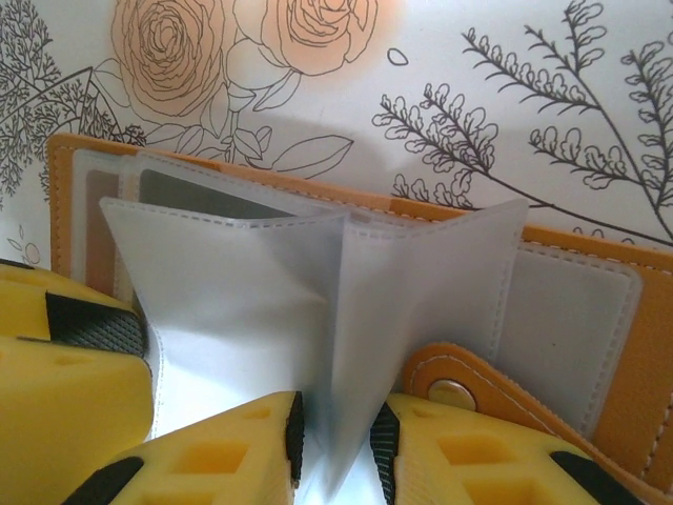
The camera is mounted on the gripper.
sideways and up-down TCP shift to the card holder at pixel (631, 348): 5 cm to the right / 3 cm up.
